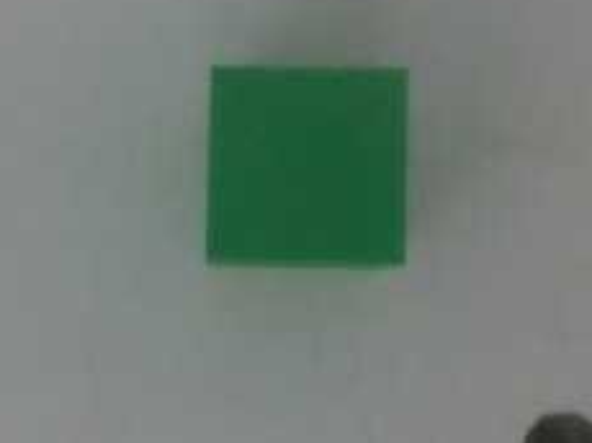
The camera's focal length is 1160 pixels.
(1) From this photo, how wide is the green cube @ x=310, y=163?
A) 0.025 metres
B) 0.049 metres
Solution: B)
